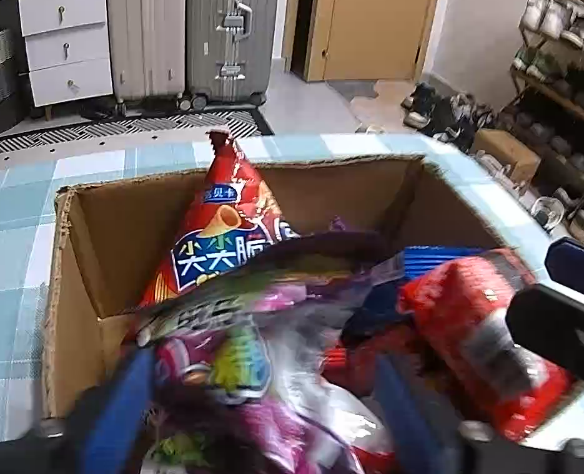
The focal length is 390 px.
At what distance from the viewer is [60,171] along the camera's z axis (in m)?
0.45

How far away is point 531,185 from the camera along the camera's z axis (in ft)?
5.75

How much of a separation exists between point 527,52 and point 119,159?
83.69 inches

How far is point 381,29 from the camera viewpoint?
2556mm

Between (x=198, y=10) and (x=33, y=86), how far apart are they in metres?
0.97

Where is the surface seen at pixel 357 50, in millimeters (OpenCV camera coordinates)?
(507, -1397, 2612)

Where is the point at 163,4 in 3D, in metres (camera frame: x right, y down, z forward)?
(-0.615, -1.174, 1.586)

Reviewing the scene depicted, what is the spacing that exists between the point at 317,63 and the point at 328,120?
0.74 m

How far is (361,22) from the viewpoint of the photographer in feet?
8.07

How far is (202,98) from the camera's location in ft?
6.63

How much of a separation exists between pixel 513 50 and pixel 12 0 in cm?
304.5

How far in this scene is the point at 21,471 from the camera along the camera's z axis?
0.162ft

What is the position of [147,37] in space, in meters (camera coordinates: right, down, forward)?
(-0.719, -1.037, 1.686)

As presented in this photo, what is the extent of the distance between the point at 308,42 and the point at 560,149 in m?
1.77

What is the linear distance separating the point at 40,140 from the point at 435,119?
2.25 metres

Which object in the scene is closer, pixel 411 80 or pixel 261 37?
pixel 261 37

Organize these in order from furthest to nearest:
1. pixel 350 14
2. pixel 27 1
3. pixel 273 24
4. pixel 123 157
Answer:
1. pixel 350 14
2. pixel 273 24
3. pixel 27 1
4. pixel 123 157

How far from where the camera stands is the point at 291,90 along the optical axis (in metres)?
2.41

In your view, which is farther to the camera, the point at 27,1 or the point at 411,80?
the point at 411,80

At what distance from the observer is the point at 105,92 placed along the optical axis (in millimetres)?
1809

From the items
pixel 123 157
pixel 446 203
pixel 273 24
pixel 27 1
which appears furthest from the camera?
pixel 273 24

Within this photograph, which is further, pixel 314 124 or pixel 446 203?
pixel 314 124

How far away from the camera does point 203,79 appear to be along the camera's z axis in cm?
195.8
